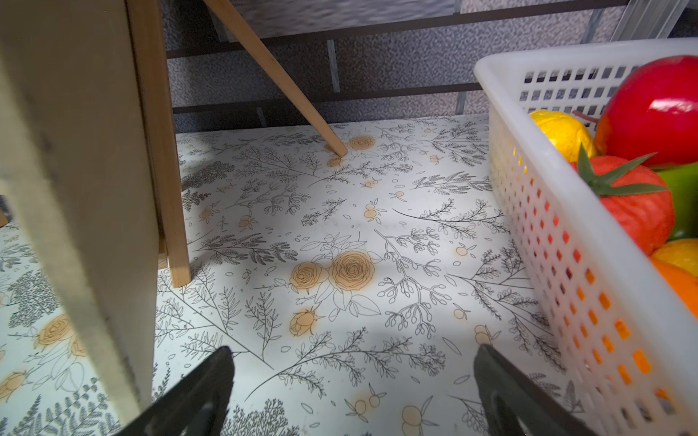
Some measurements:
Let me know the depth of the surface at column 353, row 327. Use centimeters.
Around 17.9 cm.

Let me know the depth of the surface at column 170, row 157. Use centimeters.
Around 18.3 cm.

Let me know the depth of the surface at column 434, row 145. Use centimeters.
Around 32.9 cm.

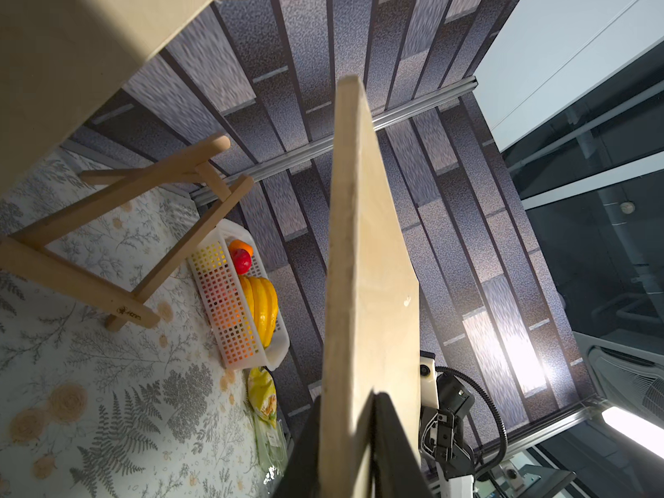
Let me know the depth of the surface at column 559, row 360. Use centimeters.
Around 83.7 cm.

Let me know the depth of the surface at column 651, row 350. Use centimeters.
Around 183.6 cm.

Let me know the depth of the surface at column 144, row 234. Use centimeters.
Around 55.6 cm.

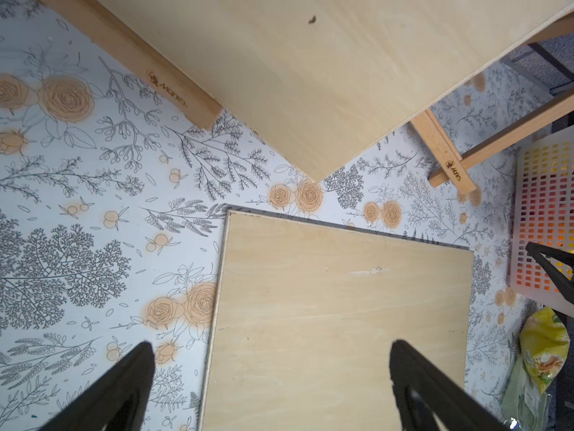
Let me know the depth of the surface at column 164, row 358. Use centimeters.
Around 23.6 cm.

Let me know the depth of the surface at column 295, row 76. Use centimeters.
Around 17.9 cm.

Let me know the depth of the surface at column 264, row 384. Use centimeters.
Around 27.8 cm.

